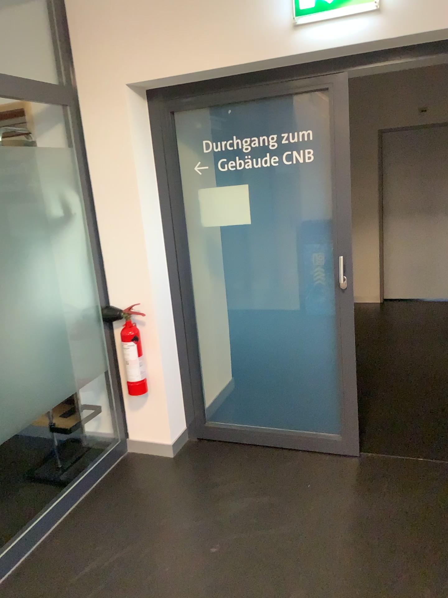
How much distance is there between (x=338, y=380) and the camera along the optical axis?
271cm

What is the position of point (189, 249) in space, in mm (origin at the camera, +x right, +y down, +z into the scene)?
(-231, -288, 3391)

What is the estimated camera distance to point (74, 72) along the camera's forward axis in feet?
8.38

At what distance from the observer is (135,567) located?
6.87 ft

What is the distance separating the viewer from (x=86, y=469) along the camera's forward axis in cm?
273

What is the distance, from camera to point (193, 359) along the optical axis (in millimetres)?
2986

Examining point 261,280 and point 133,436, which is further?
point 133,436

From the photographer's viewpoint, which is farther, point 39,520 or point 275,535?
point 39,520

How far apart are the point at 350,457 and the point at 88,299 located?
171 cm

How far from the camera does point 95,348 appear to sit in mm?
2936

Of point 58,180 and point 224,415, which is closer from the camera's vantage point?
point 58,180

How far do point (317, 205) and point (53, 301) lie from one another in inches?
55.9

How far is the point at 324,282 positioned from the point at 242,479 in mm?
1129

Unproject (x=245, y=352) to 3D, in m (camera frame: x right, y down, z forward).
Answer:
(0.13, 0.35, 2.90)

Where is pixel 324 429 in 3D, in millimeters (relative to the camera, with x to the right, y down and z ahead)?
(591, 801, 2912)

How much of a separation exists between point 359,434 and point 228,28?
2.33m

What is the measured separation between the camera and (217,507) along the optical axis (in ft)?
8.00

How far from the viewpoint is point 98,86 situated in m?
2.53

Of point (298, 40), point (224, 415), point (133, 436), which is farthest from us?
point (224, 415)

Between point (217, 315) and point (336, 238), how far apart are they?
1.26 metres

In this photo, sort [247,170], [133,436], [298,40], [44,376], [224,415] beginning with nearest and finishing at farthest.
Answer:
[298,40], [44,376], [247,170], [133,436], [224,415]

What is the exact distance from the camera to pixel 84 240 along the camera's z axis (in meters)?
2.74

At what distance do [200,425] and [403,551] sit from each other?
1379 mm
